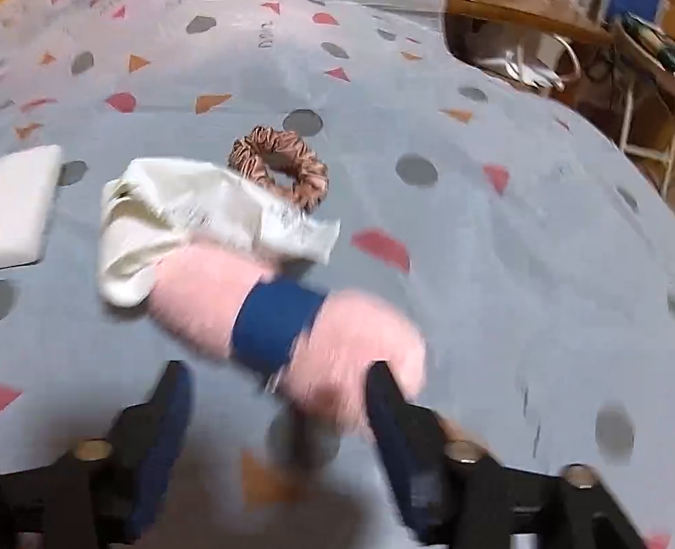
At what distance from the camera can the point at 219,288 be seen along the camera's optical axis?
0.170 m

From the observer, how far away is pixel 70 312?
7.36 inches

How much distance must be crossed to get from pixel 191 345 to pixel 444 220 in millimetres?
169

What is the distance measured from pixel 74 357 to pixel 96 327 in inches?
0.78

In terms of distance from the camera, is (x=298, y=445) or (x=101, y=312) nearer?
(x=298, y=445)

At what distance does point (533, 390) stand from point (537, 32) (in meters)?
0.851

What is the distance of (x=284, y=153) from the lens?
255 millimetres

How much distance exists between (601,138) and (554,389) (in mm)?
327

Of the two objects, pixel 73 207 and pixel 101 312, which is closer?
pixel 101 312

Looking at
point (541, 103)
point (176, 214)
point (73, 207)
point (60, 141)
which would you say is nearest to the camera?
point (176, 214)

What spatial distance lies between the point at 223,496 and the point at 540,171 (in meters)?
0.318

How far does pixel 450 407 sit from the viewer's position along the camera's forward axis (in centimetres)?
18.3

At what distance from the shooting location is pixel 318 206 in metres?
0.250

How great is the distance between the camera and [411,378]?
155 mm

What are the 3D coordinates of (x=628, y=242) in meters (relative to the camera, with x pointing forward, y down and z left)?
(0.276, -0.022, -0.236)

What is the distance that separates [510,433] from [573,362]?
2.44 inches

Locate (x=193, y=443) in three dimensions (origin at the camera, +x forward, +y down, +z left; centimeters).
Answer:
(15.8, 7.2, 5.8)

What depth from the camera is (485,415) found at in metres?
0.181

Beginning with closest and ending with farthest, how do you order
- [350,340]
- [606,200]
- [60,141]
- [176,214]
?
[350,340] → [176,214] → [60,141] → [606,200]

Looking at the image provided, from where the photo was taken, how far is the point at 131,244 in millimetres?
173

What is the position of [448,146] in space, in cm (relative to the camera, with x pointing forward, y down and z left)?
(31.3, -9.9, -9.0)

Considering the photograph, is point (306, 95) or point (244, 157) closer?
point (244, 157)

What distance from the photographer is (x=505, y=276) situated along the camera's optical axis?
0.777 ft
